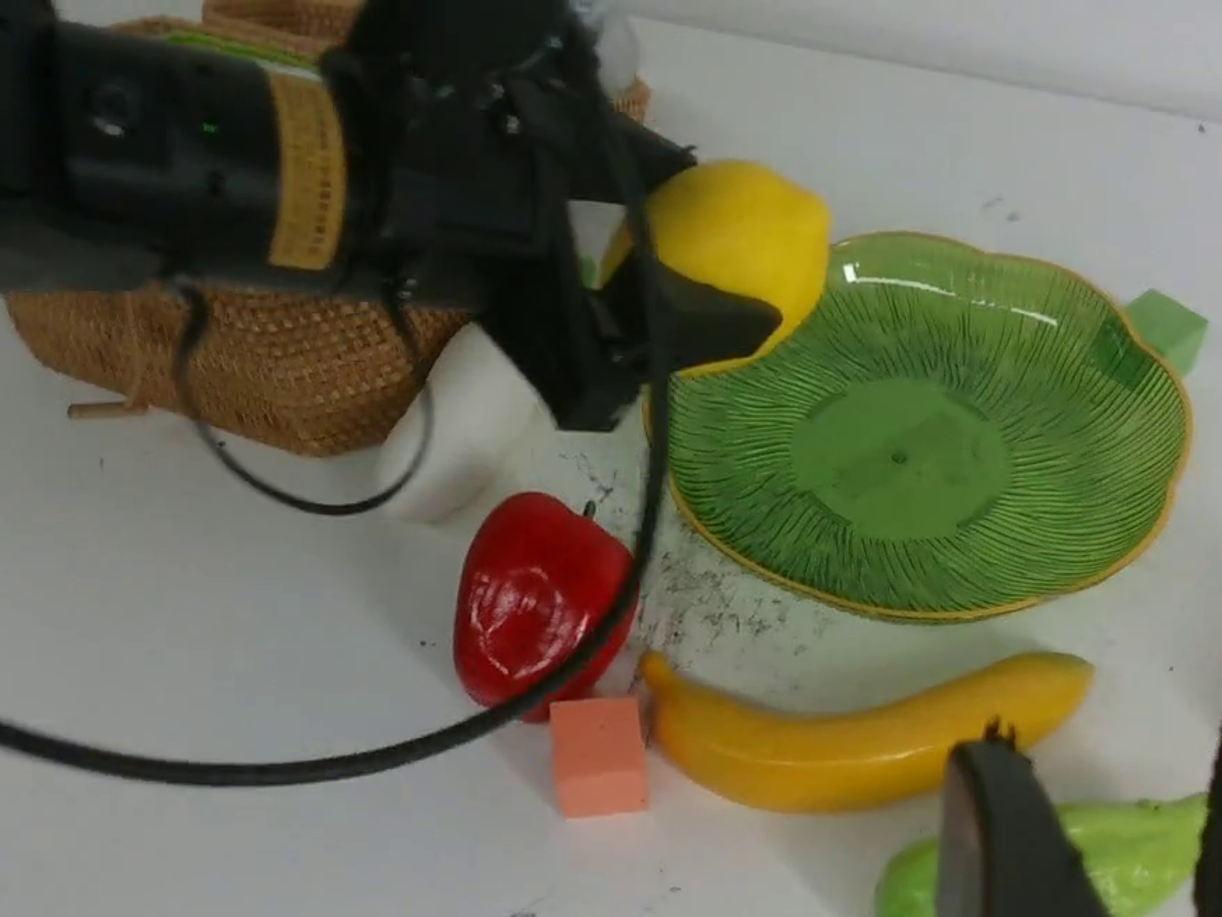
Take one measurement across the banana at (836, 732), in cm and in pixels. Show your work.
Physical size ≈ 15.8 cm
Opposite edges: (653, 732), (1049, 733)
Size in the image = √((1049 − 653)² + (733 − 732)²) = 396 px
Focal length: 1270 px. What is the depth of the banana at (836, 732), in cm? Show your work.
Depth = focal length × physical size / size in the image = 1270 × 15.8 / 396 = 50.7 cm
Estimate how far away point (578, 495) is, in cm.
63.0
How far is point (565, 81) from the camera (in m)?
0.357
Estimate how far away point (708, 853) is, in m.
0.503
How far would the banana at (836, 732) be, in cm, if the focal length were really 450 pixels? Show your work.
Depth = focal length × physical size / size in the image = 450 × 15.8 / 396 = 18.0 cm
